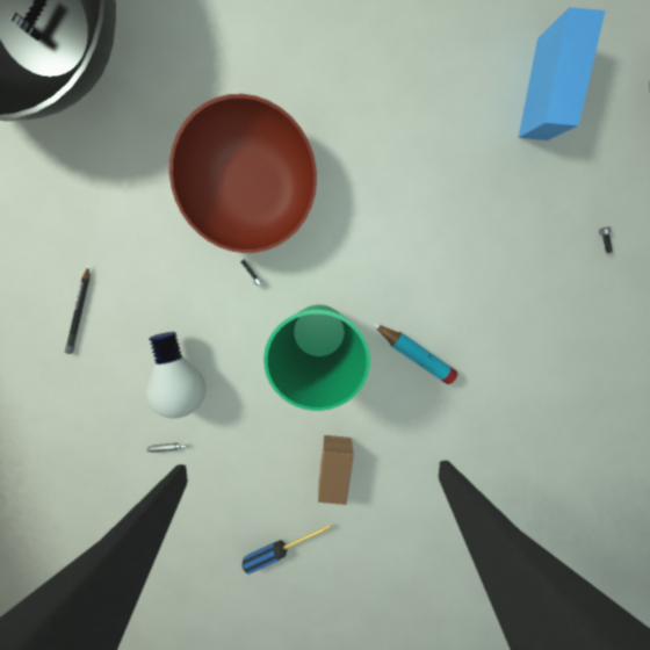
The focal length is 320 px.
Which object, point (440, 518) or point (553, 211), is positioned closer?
point (553, 211)

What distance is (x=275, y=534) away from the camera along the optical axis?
407mm

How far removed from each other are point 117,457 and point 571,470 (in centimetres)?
53.7

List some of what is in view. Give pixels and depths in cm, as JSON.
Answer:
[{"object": "cup", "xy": [317, 359], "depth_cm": 34.2}, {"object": "marker", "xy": [418, 354], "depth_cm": 33.3}, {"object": "plug", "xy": [165, 447], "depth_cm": 36.9}, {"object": "pencil", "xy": [78, 311], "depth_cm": 33.4}, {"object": "bolt", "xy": [251, 273], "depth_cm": 32.5}, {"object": "bulb", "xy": [173, 380], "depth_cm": 30.8}]

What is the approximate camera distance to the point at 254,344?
34.9 cm

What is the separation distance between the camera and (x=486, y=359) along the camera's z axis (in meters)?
0.35

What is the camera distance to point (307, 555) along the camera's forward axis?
41.5 centimetres

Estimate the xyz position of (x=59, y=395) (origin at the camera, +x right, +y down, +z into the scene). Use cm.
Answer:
(-29.7, 7.9, 36.3)

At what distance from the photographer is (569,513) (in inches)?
15.74

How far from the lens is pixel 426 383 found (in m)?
0.36

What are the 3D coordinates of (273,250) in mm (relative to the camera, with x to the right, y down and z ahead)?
(-52, -75, 326)

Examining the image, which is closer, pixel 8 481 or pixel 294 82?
pixel 294 82

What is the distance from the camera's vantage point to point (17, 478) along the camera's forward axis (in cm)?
38.9

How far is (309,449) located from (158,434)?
17.5 centimetres

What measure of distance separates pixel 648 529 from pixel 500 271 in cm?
39.1

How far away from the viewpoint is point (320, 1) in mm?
278

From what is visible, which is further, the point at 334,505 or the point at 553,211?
the point at 334,505

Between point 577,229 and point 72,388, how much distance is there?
0.56m
